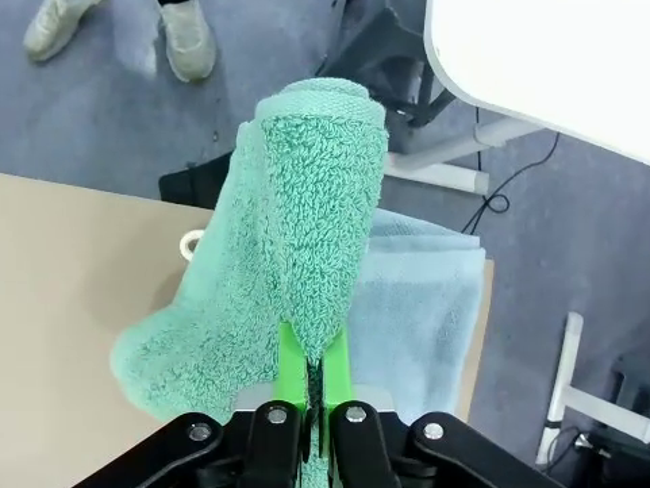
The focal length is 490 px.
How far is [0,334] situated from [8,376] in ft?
0.099

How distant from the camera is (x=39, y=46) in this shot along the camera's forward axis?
1009mm

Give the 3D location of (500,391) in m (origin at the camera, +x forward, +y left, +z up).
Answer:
(1.359, -0.528, -0.442)

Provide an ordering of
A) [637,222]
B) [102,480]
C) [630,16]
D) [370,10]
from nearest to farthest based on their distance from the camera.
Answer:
[102,480]
[630,16]
[370,10]
[637,222]

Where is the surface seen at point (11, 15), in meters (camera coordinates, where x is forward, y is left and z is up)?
(1.028, 0.847, 0.617)

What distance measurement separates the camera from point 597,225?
143.3 centimetres

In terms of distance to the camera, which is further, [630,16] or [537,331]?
[537,331]

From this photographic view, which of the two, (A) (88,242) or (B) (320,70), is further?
(B) (320,70)

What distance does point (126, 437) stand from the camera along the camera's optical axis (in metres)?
0.299

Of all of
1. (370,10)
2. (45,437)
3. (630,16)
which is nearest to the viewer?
(45,437)

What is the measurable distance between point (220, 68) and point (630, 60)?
0.982m

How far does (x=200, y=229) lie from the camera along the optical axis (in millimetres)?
312

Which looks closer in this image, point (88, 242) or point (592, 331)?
point (88, 242)

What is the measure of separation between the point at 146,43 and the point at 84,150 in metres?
0.315

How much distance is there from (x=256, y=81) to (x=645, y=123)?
962 mm

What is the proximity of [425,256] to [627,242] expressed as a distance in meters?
1.520

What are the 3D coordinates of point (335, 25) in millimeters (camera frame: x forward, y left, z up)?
(1163, -32, 558)

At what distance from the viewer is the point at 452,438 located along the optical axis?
98 mm

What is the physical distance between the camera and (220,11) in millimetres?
1155

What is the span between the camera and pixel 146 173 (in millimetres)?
1123

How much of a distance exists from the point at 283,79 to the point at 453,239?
0.988 metres

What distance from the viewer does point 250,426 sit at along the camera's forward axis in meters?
0.104

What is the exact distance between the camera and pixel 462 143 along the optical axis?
889 millimetres
